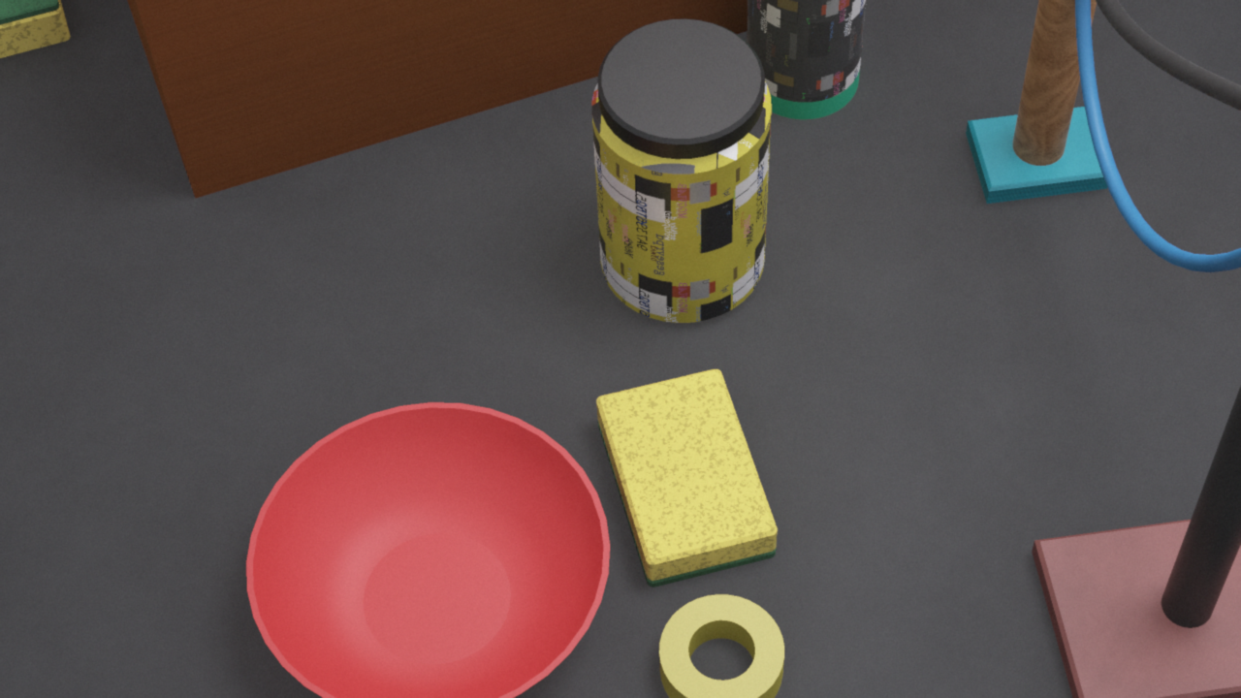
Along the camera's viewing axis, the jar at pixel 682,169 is 105.8cm out.
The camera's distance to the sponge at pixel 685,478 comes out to 108.2cm.
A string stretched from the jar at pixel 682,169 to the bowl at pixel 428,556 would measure 23.2cm.
